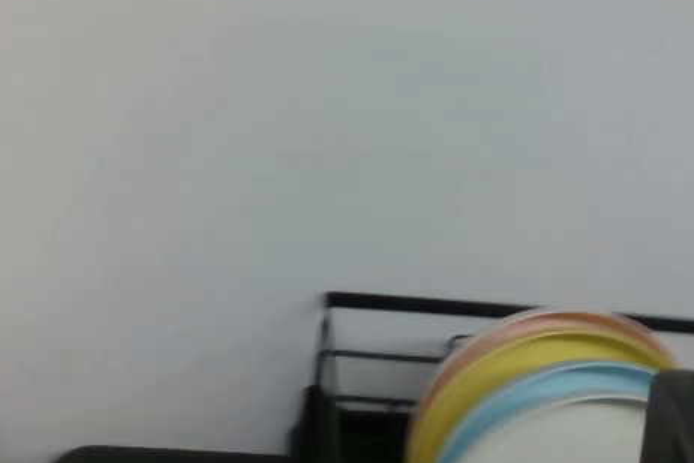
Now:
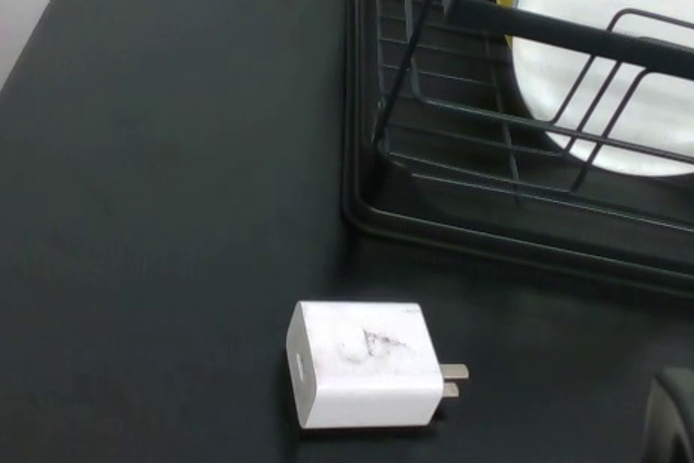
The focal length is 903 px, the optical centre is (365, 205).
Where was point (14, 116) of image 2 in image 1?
out of view
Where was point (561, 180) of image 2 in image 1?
out of view
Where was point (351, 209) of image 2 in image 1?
out of view
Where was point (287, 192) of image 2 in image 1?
out of view
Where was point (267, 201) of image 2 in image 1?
out of view
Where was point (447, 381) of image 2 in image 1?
out of view
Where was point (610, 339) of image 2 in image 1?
out of view
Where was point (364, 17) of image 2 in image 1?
out of view
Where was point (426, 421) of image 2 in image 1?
out of view
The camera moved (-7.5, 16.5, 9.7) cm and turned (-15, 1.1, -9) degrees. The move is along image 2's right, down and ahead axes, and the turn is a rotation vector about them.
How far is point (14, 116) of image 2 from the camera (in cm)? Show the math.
In image 1: out of view, so can't triangulate
Estimated depth ≈ 45.8 cm
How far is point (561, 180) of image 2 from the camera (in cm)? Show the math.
In image 1: out of view, so can't triangulate
Estimated depth ≈ 50.7 cm
